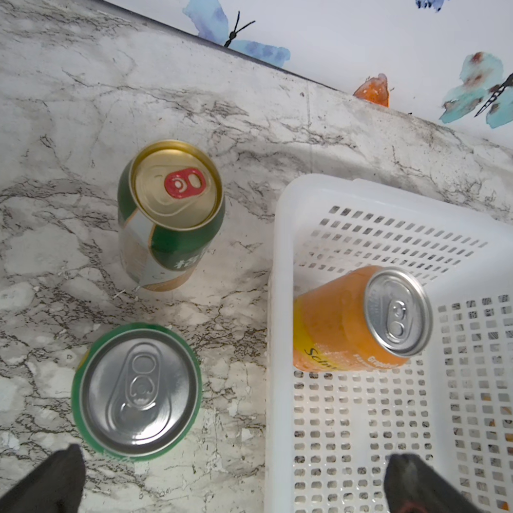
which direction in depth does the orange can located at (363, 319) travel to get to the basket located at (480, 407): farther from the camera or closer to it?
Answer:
farther
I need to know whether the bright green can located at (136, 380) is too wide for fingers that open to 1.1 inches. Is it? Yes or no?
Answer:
yes
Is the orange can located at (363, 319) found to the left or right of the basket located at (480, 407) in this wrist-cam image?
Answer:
left
